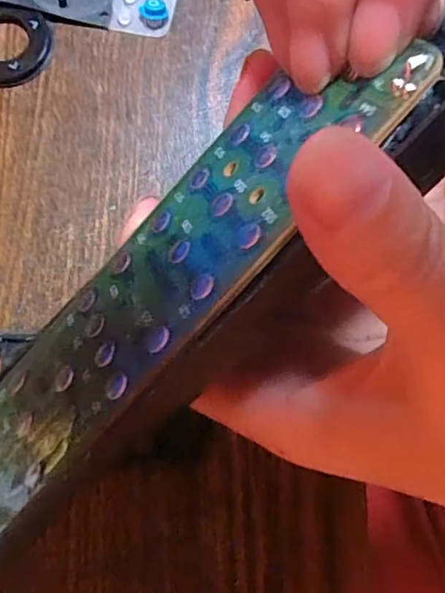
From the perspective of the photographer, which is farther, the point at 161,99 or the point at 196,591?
the point at 161,99

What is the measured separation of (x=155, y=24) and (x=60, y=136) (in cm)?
5.6

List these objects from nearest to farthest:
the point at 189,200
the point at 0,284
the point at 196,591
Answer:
1. the point at 189,200
2. the point at 196,591
3. the point at 0,284

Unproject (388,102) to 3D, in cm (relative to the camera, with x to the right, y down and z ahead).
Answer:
(2.7, -3.1, 8.8)

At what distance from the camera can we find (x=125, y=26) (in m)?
0.216

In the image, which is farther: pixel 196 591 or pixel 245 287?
pixel 196 591

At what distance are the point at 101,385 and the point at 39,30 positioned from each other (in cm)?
16.6

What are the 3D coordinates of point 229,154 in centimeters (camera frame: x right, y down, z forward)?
(0.2, -2.9, 11.2)

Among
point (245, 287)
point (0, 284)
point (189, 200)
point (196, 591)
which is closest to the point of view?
point (245, 287)

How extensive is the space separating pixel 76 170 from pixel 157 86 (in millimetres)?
44

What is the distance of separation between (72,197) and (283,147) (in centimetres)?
12.2

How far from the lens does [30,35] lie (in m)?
0.215

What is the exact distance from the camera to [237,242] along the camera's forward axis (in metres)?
0.098

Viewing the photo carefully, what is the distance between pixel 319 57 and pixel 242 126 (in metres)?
0.023

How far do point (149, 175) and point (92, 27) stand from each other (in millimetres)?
63

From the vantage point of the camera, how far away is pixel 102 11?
8.51 inches

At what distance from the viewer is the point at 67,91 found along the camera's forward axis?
0.213m

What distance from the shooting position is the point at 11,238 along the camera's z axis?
20.3cm

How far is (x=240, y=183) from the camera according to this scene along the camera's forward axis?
0.105 meters

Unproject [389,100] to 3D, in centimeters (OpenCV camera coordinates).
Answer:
(2.7, -3.2, 8.8)

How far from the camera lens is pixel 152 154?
0.678 ft

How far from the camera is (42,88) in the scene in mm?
213
